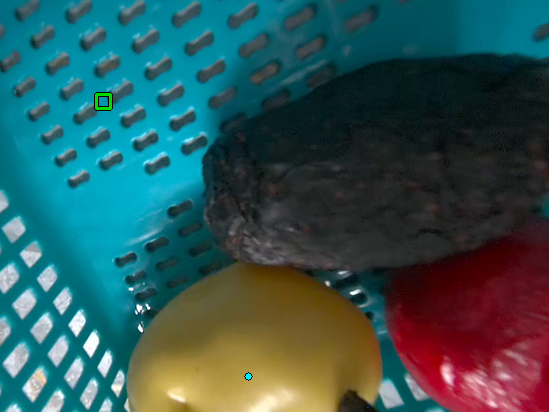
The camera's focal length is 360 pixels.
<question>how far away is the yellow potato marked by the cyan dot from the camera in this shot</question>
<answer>9.8 cm</answer>
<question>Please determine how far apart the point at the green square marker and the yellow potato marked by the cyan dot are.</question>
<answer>9.7 cm</answer>
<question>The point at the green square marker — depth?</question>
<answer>11.7 cm</answer>
